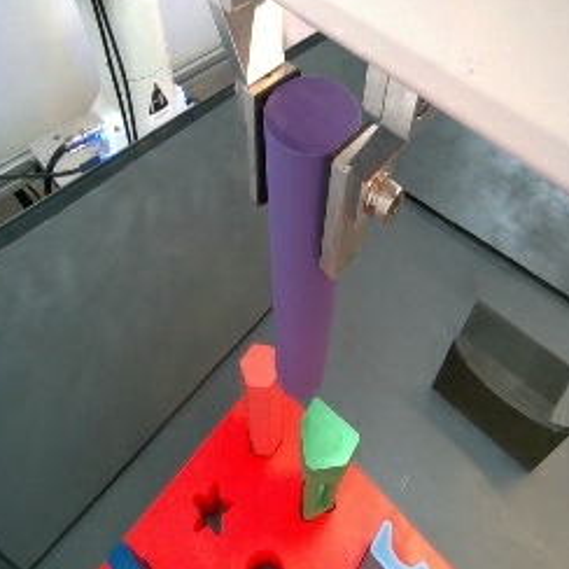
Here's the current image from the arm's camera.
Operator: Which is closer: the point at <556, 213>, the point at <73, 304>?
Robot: point at <73, 304>
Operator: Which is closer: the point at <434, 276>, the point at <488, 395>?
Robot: point at <488, 395>
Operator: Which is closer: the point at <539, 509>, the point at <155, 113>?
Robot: point at <539, 509>
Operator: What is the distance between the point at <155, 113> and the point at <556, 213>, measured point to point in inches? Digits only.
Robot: 24.1
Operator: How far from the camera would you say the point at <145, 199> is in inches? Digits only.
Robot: 16.5
